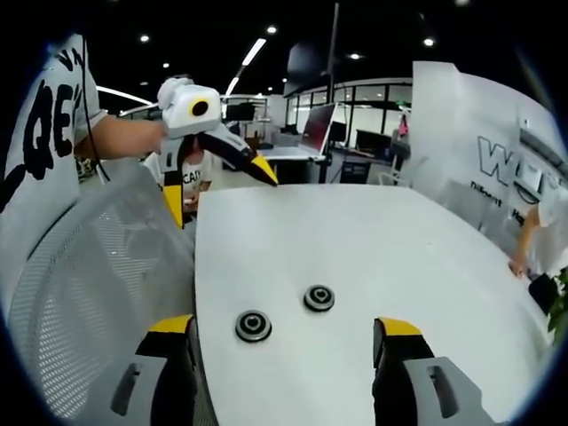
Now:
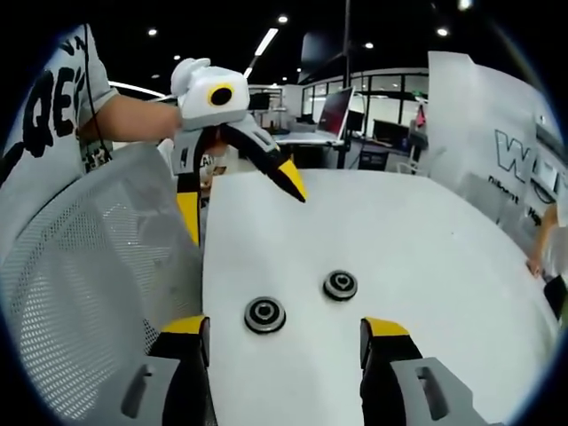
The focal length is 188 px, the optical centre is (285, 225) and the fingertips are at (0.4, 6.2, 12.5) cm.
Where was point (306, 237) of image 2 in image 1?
[288, 252]
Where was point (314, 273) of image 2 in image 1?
[296, 286]
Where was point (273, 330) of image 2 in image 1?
[261, 339]
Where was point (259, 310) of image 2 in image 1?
[248, 321]
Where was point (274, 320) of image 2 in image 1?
[261, 330]
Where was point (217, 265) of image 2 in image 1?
[208, 280]
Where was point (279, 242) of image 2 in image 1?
[262, 255]
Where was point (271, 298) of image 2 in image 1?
[258, 311]
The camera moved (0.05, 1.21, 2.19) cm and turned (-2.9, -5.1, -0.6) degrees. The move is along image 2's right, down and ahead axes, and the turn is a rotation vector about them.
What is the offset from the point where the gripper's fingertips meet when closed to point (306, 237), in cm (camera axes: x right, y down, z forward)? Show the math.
In image 1: (288, 252)
Lens distortion: small
Without the rotation = (288, 252) rotated by (2.9, 5.1, 0.6) degrees = (305, 243)
Shift in y = 243 - 237 = 6 px, too small to triangulate
Depth ≈ 31.1 cm
Right of the camera = (x - centre x) * depth / focal length = (306 - 285) * 31.1 / 188 = 3.5 cm
Down from the camera = (y - centre y) * depth / focal length = (237 - 225) * 31.1 / 188 = 2.0 cm
From the fingertips = (right, down, depth) - fingertips = (3.5, 2.0, 31.1) - (0.4, 6.2, 12.5) = (3.1, -4.2, 18.6) cm
Between the fingers? no
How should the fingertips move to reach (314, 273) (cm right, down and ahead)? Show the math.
In image 1: (296, 286)
Lens distortion: small
Without the rotation = (296, 286) rotated by (2.9, 5.1, 0.6) degrees = (312, 276)
Shift in y = 276 - 273 = 3 px, too small to triangulate
Depth ≈ 24.6 cm
Right of the camera ≈ 3.9 cm
Down from the camera ≈ 6.5 cm
From the fingertips = (right, down, depth) - fingertips = (3.9, 6.5, 24.6) - (0.4, 6.2, 12.5) = (3.5, 0.3, 12.1) cm
Between the fingers? no
